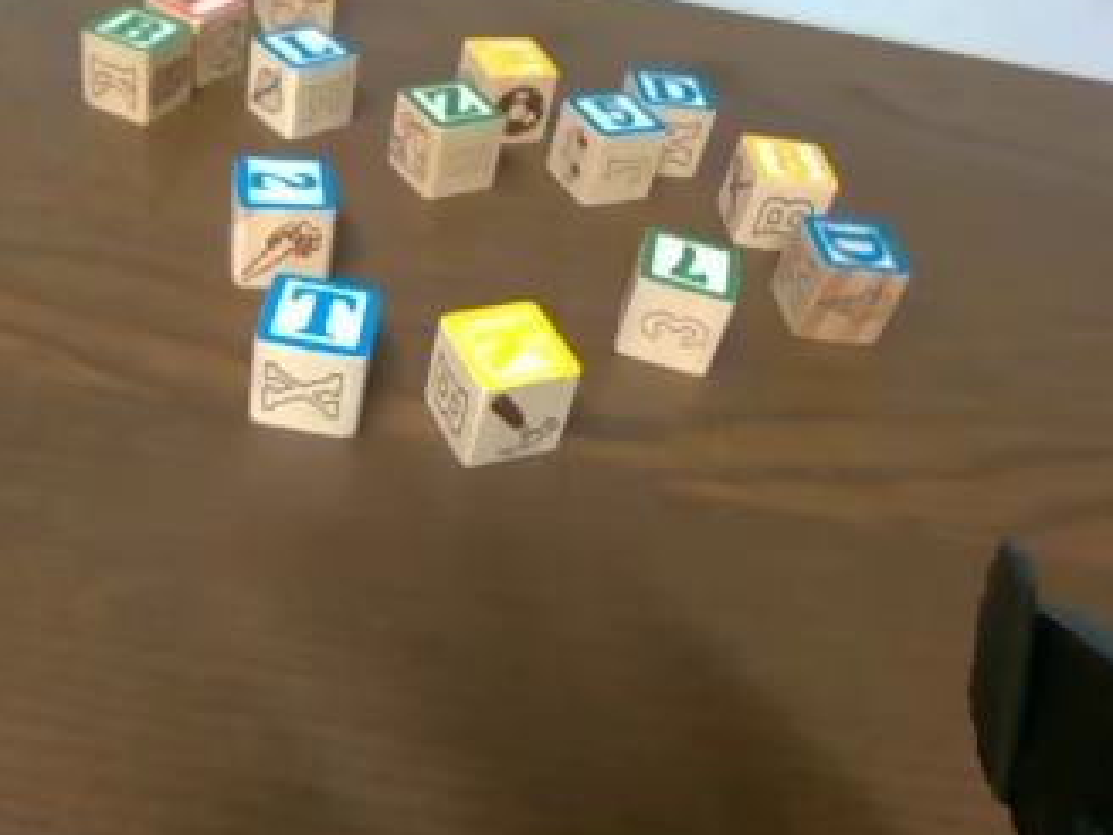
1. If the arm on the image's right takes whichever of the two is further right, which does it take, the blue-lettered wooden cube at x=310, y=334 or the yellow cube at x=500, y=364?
The yellow cube
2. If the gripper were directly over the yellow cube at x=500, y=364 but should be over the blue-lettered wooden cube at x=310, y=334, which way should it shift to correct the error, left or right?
Left
